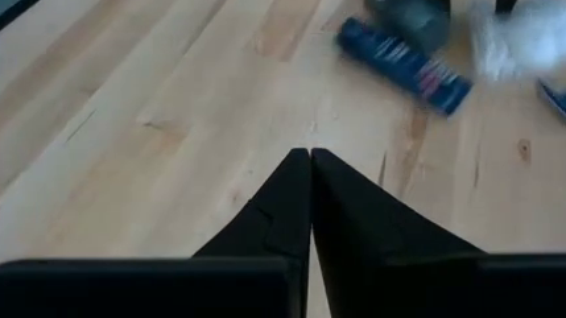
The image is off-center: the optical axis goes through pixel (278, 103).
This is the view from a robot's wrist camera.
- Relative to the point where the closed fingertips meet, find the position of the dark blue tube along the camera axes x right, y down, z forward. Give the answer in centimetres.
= (9.1, -3.7, 19.9)
